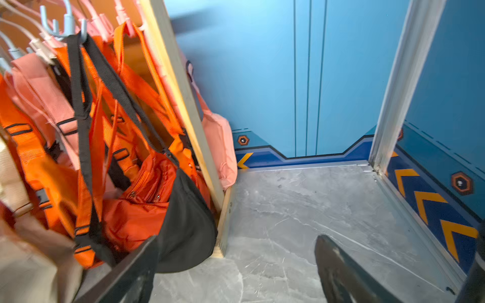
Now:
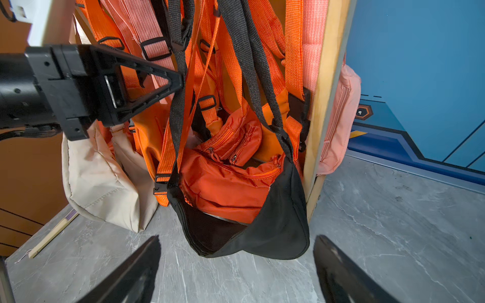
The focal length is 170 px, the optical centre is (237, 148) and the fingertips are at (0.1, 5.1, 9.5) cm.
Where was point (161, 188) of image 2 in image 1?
[82, 241]
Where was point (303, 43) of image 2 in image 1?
[173, 104]
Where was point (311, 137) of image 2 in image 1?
[197, 156]
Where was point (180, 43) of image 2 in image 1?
[83, 115]
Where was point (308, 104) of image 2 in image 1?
[187, 136]
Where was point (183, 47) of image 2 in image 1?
[85, 117]
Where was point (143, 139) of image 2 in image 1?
[55, 195]
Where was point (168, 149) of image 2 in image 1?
[85, 197]
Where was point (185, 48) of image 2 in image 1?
[87, 117]
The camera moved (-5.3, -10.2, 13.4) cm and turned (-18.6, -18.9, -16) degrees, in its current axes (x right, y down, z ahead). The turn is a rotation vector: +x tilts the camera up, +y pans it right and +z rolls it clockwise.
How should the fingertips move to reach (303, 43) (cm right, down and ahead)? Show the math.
Match in image 1: (173, 104)
Lens distortion: small
With the camera's turn undone = (173, 104) rotated by (18.6, 18.9, 16) degrees = (250, 32)
Disparity in x = 250 - 303 = -53 px
Pixels from centre = 250 - 237 = 13 px
Depth = (focal length * move right - pixels from centre * move ahead) / disparity = (170 * (-5.3) - 13 * 13.4) / (-53) = (-901 - 174.2) / (-53) = -1075.2 / (-53) = 20.3 cm
Right of the camera: about 8.0 cm
Down from the camera: about -11.7 cm
From the fingertips = (right, down, depth) - fingertips = (8.0, -11.7, 20.3) - (0.1, 5.1, 9.5) = (7.9, -16.8, 10.8) cm
Between the fingers? no
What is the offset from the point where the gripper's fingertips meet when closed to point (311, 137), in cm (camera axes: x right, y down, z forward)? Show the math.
Match in image 1: (197, 156)
Lens distortion: small
With the camera's turn undone = (197, 156) rotated by (18.6, 18.9, 16) degrees = (260, 96)
Disparity in x = 260 - 311 = -51 px
Pixels from centre = 260 - 237 = 23 px
Depth = (focal length * move right - pixels from centre * move ahead) / disparity = (170 * (-5.3) - 23 * 13.4) / (-51) = (-901 - 308.2) / (-51) = -1209.2 / (-51) = 23.7 cm
Right of the camera: about 10.3 cm
Down from the camera: about -1.3 cm
From the fingertips = (right, down, depth) - fingertips = (10.3, -1.3, 23.7) - (0.1, 5.1, 9.5) = (10.2, -6.4, 14.2) cm
Between the fingers? no
